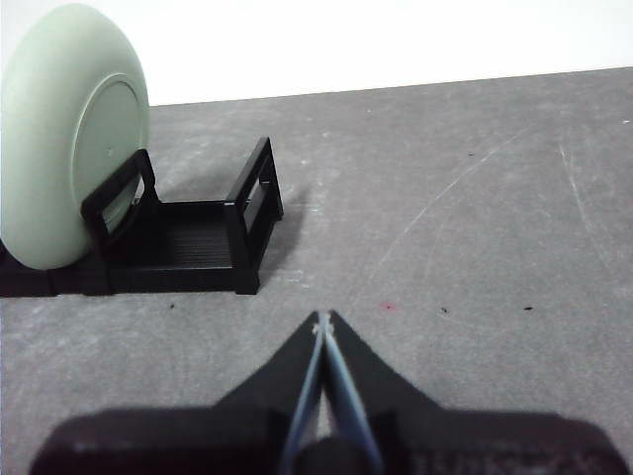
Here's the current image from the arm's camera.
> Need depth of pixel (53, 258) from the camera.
31.9 cm
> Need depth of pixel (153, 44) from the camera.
74.8 cm
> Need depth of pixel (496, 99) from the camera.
63.3 cm
